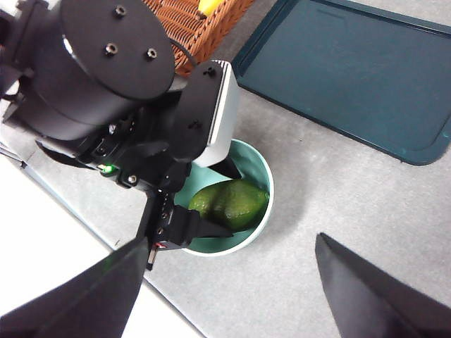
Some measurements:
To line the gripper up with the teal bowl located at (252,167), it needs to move 22 mm right.
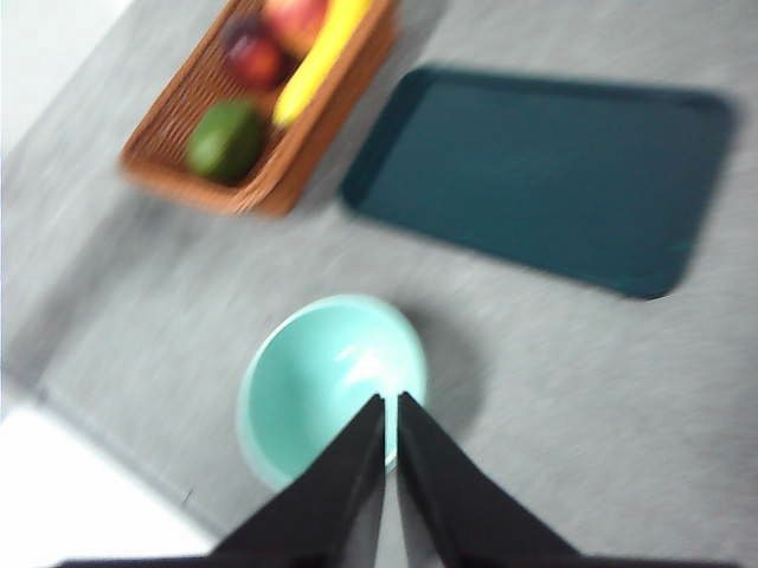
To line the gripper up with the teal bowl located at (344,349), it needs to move 32 mm left.
